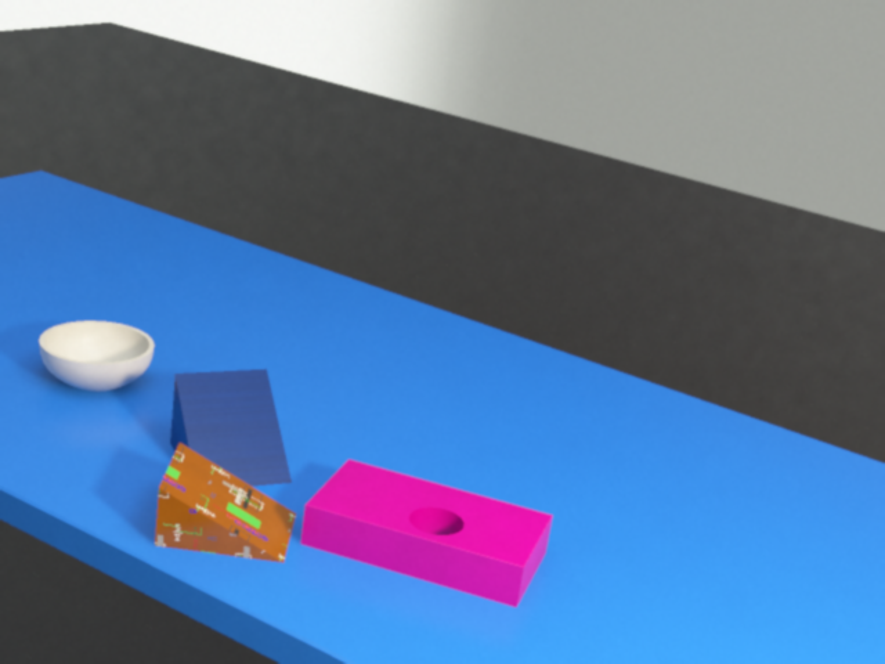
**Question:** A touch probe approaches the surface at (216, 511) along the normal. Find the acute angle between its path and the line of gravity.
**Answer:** 27 deg

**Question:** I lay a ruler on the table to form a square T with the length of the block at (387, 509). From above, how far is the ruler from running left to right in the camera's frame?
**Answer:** 75 deg

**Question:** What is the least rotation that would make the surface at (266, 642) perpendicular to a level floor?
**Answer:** 0 deg

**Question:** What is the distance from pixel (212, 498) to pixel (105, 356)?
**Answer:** 12.6 in

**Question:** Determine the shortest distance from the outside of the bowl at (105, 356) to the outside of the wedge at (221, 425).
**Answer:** 3.5 in

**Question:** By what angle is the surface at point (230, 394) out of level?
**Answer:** 37 deg

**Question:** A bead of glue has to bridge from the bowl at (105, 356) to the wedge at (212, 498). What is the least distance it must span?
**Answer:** 7.0 in

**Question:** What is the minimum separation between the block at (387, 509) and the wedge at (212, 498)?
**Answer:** 0.4 in

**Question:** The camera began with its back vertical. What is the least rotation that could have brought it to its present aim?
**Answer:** 21 deg

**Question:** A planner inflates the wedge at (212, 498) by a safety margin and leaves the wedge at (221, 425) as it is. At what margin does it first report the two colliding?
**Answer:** 0.6 in

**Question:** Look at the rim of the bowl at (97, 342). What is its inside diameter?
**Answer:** 3.7 in

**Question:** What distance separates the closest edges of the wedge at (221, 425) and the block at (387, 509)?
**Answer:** 1.8 in

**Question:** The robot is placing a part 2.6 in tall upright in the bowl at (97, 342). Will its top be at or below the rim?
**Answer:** no

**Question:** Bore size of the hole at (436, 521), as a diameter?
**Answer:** 1.7 in

